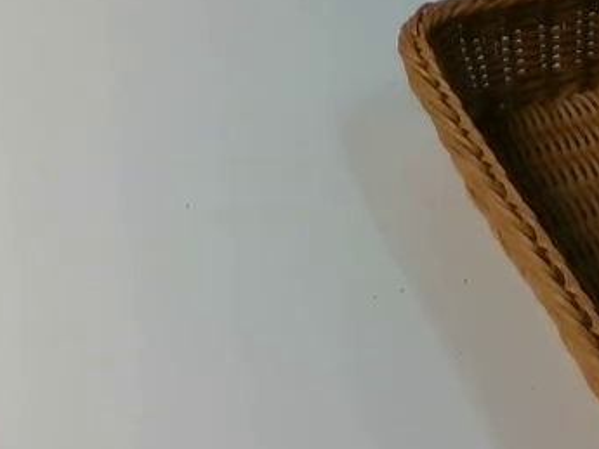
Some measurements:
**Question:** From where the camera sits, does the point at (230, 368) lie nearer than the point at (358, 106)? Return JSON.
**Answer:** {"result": true}

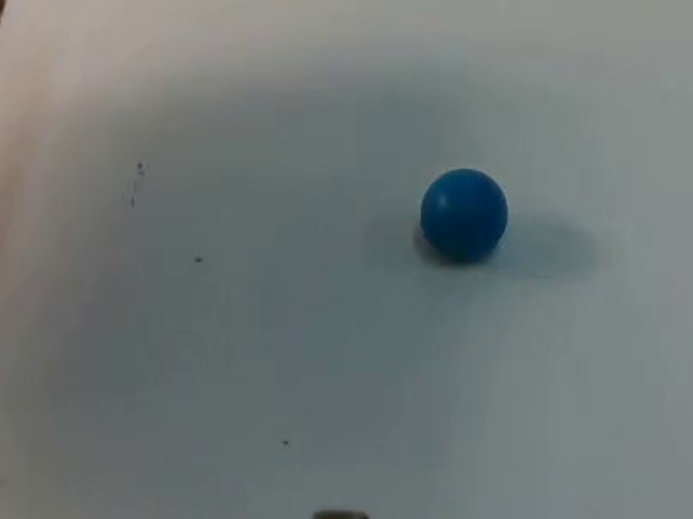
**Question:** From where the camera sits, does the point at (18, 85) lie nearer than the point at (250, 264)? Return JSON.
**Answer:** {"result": false}

